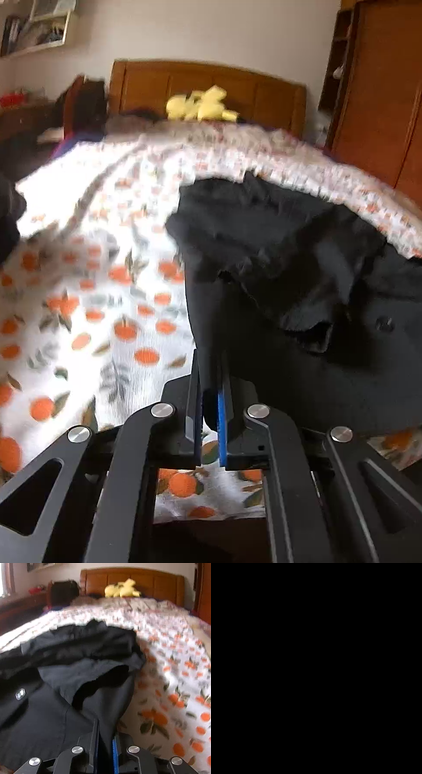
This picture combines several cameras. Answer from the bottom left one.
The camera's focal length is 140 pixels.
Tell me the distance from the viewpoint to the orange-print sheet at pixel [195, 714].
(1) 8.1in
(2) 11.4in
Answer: 1
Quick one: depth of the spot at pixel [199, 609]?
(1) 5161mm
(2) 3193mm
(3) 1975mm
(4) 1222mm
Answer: 4
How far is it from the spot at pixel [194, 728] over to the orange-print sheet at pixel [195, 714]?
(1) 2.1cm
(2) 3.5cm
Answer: 2
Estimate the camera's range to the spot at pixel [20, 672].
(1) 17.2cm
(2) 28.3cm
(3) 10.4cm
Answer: 2
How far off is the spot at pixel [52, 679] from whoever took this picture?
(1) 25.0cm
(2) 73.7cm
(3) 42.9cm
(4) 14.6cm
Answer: 1
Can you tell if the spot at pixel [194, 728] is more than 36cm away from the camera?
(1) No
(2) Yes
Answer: 1
